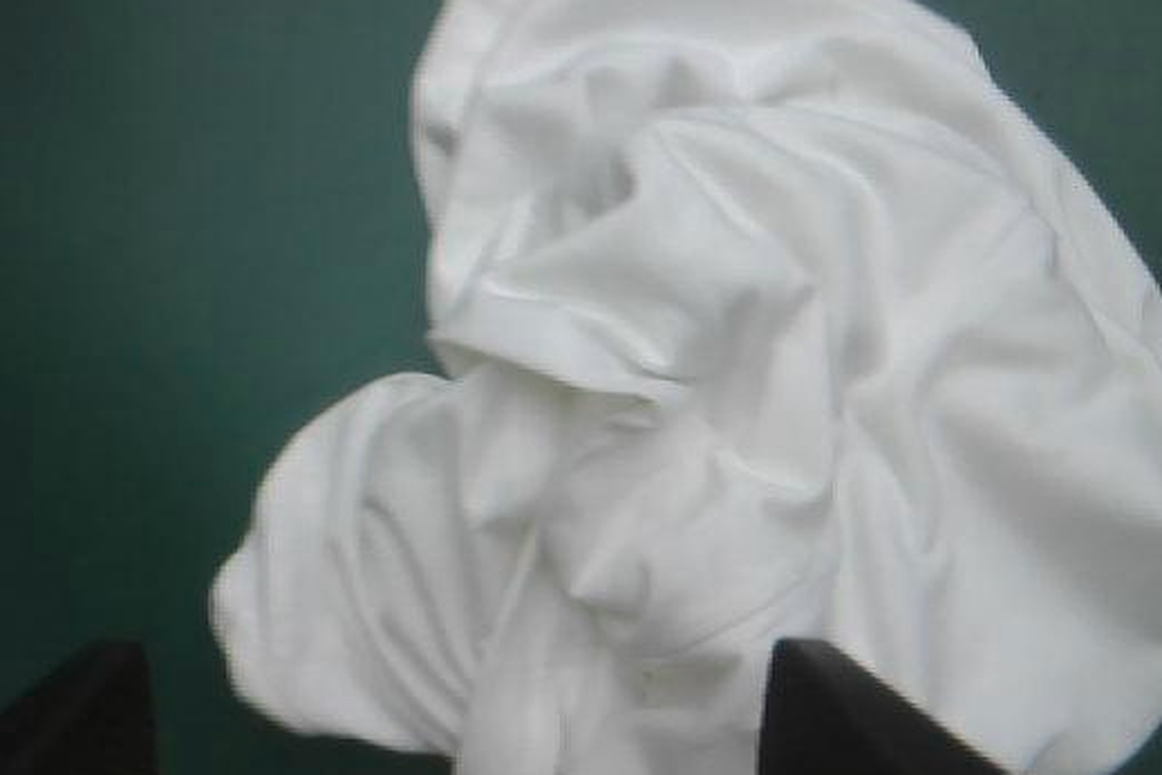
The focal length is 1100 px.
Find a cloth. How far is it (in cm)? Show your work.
Position in the image: (800, 341)
Opposite edges: (383, 744), (1038, 130)
Size in pixels = sqrt((1038 - 383)**2 + (744 - 130)**2) = 898 px
Actual size ~ 25.6 cm
Distance = focal length * actual size / size in pixels = 1100 * 25.6 / 898 = 31.4 cm
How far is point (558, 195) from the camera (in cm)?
33.2
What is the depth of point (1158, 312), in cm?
31.3
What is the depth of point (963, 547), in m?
0.303
